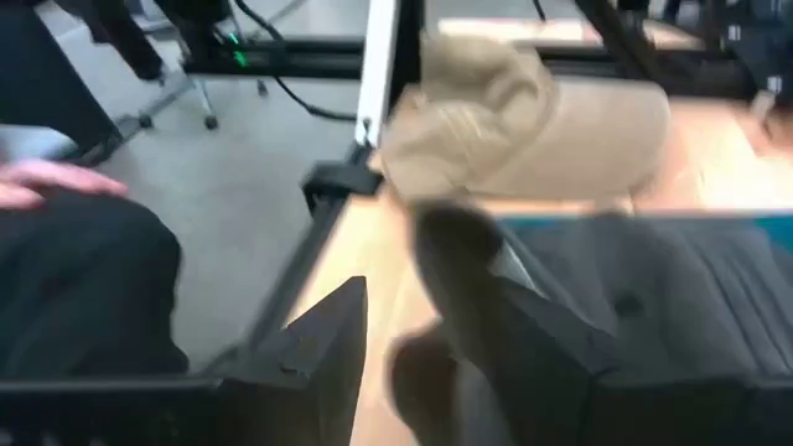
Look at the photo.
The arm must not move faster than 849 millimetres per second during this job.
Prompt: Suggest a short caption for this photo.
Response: A robot gripper's blurred view of soft items on a wooden work surface.

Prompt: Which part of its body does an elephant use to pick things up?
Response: An elephant picks things up with its trunk.

Prompt: Fingertips: closer than 30 centimetres to the hat located at (477, 124)? Reply YES or NO.
Response: YES.

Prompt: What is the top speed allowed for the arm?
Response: 849 millimetres per second

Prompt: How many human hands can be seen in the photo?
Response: There is one hand visible.

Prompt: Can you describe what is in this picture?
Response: A blurry view past a black gripper shows a wooden surface with a beige fabric item and some grey cloth, while part of a seated person is visible on the left.

